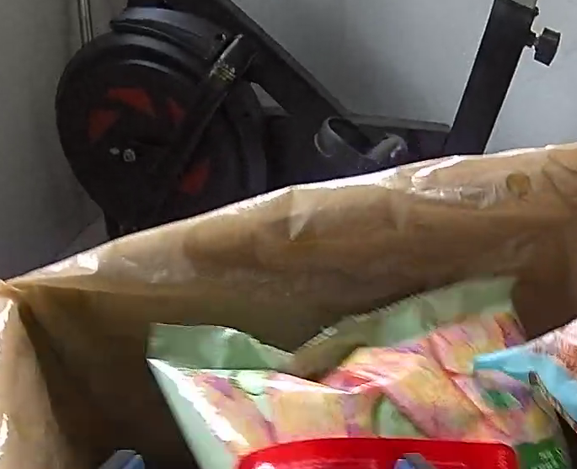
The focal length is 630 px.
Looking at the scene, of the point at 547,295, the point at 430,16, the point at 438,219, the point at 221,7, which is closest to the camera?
the point at 438,219

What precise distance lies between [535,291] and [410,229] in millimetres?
74

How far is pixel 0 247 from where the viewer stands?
3.975ft

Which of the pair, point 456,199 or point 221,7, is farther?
point 221,7

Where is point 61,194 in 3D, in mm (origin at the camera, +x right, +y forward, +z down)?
(-504, 1363, -99)

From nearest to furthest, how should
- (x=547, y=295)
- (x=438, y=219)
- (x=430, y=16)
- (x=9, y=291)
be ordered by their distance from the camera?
(x=9, y=291)
(x=438, y=219)
(x=547, y=295)
(x=430, y=16)

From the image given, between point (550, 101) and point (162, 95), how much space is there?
0.690 meters

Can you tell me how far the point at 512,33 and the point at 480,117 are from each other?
14.0 cm

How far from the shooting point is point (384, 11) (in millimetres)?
1126

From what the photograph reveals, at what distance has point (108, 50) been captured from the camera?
3.429 ft

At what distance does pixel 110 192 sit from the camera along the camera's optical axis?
4.022ft

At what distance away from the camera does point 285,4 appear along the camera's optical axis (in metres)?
1.198

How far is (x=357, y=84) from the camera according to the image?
123.2cm

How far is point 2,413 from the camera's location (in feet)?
0.465

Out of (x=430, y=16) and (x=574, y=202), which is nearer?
(x=574, y=202)

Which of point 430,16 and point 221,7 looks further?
point 430,16

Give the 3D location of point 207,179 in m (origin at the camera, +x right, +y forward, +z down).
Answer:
(-0.143, 1.127, -0.099)

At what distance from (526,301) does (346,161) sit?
554 millimetres

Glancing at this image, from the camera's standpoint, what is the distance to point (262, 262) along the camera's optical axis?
210mm

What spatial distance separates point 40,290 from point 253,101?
34.32 inches

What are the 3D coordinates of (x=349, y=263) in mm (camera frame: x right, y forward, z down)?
(21, 219, 10)

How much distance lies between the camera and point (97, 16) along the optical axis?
4.288 feet
